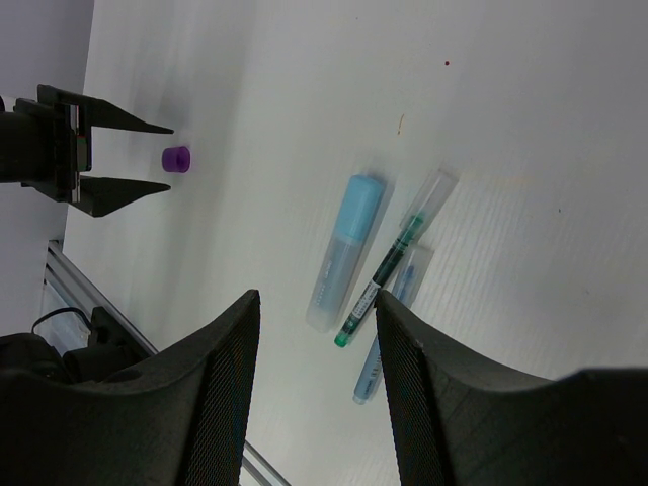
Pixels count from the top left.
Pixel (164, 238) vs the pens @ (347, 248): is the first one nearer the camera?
No.
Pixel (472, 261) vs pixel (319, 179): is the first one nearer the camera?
Yes.
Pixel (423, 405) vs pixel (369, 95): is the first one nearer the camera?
Yes.
